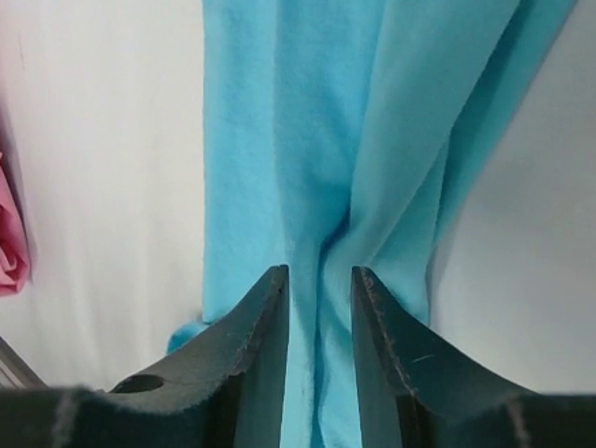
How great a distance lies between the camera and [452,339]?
167 mm

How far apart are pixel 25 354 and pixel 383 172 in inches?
17.27

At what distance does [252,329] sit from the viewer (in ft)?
0.327

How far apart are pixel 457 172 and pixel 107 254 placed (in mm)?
230

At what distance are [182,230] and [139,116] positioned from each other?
0.189 ft

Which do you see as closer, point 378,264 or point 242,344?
point 242,344

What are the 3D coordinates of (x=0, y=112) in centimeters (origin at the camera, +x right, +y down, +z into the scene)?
(-20.1, -7.5, 37.2)

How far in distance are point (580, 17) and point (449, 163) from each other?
0.155ft

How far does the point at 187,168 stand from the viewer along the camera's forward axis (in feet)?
0.804

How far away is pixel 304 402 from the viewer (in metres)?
0.200

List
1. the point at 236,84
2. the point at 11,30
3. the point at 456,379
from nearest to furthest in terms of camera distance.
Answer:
the point at 456,379, the point at 236,84, the point at 11,30

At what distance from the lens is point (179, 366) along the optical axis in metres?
0.084

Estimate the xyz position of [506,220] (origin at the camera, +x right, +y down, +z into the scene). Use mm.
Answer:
(58, -1, 147)

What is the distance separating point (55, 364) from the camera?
0.423 metres

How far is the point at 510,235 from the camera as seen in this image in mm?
147

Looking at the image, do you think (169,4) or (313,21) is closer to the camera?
(313,21)

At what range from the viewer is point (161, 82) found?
0.800ft

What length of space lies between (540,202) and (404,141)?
0.040 metres

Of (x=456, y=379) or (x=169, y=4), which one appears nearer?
(x=456, y=379)

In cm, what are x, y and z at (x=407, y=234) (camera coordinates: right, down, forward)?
(3.3, 0.3, 15.9)

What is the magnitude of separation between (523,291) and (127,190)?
20.8 centimetres

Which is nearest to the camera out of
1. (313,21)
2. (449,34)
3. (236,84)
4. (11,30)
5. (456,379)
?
(456,379)

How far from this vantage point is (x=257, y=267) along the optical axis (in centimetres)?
22.4
